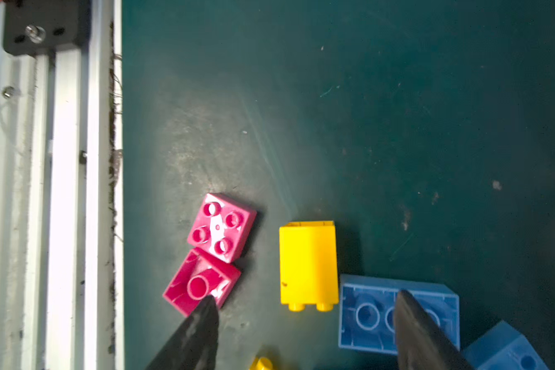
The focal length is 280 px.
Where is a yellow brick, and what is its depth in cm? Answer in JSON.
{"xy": [307, 240], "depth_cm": 15.7}
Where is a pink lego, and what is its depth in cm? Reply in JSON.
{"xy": [224, 219], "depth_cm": 17.1}
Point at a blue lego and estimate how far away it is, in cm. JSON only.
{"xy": [504, 359], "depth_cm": 14.7}
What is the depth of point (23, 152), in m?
0.22
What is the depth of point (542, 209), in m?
0.17
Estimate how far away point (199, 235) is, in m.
0.18
